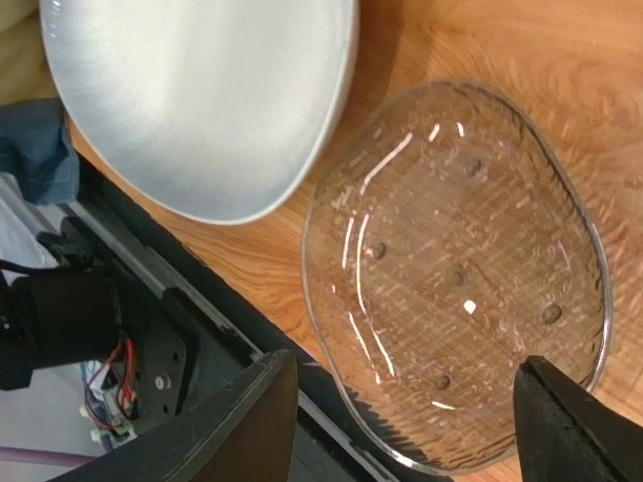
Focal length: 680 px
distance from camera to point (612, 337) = 8.8in
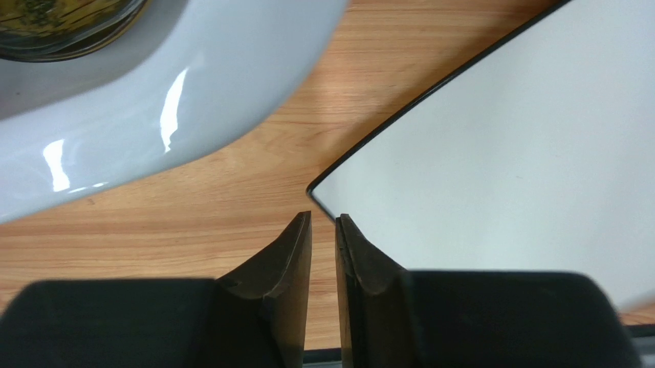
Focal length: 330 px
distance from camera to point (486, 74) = 7.7in
